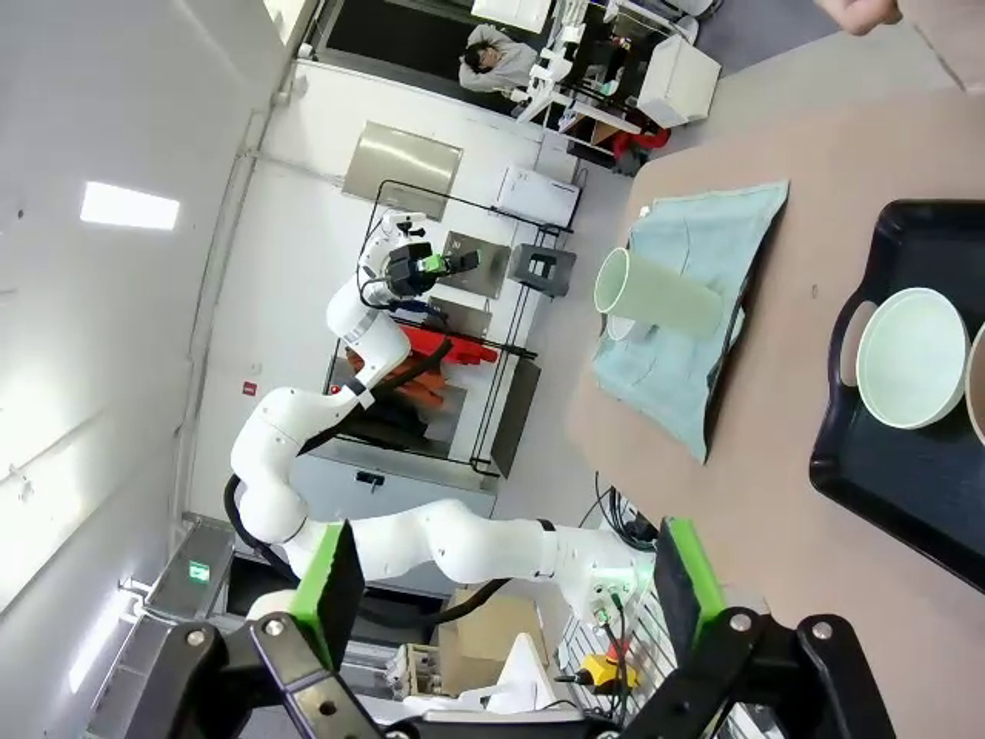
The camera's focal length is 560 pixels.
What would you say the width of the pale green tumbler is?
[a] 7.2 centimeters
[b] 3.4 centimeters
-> a
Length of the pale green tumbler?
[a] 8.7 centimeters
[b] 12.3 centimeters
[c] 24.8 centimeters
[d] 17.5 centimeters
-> d
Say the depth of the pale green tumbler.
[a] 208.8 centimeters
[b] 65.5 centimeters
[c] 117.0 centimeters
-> b
